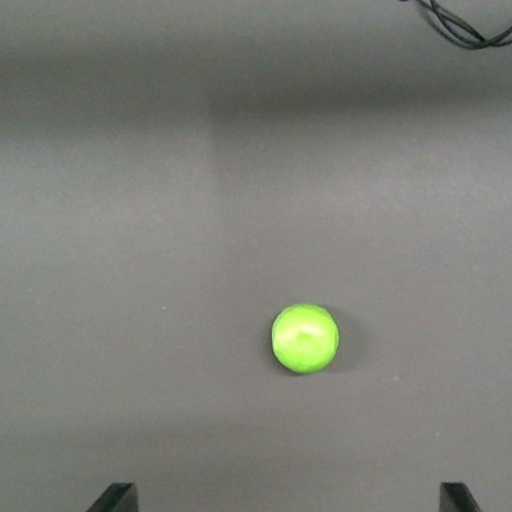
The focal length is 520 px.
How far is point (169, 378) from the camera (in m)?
0.631
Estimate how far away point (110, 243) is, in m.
0.614
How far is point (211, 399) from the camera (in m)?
0.633
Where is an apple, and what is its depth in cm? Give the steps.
Position in the image: (305, 336)
Endpoints: (305, 303), (305, 373)
Span in the image = 373 - 303 = 70 px
Actual span: about 7.7 cm
Distance from the camera = focal length * actual span / span in the image = 520 * 7.7 / 70 = 57.2 cm
